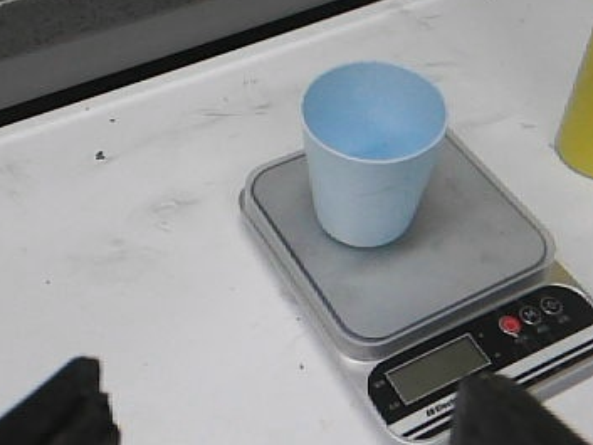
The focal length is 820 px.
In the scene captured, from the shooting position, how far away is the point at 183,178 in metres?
0.551

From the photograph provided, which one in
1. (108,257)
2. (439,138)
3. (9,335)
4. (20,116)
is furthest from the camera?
(20,116)

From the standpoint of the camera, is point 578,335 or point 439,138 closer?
point 439,138

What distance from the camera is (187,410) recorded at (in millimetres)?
439

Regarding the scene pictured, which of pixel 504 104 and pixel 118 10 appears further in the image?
pixel 504 104

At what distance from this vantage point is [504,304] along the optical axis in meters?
0.457

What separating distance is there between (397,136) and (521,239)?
0.306ft

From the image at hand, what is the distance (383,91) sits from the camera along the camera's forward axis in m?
0.445

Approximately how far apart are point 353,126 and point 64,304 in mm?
198

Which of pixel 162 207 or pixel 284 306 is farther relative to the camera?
pixel 162 207

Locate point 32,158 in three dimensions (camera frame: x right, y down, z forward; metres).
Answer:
(-0.179, -0.043, 0.562)

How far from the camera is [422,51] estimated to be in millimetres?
641

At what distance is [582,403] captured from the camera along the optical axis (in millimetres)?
443

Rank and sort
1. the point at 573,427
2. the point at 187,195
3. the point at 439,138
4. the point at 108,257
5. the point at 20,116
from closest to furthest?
the point at 439,138 < the point at 573,427 < the point at 108,257 < the point at 187,195 < the point at 20,116

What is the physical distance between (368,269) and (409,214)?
3.8cm

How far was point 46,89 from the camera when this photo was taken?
23.25 inches

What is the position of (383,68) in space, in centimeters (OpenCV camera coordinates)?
(4.6, -8.2, 43.9)

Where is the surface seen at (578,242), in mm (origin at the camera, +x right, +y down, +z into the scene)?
(176, 13, 516)

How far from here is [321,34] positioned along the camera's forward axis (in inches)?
25.67

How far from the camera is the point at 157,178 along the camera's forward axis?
551 millimetres

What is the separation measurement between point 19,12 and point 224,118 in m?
0.151

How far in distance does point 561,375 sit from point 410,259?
100mm

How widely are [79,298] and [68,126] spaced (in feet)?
0.495
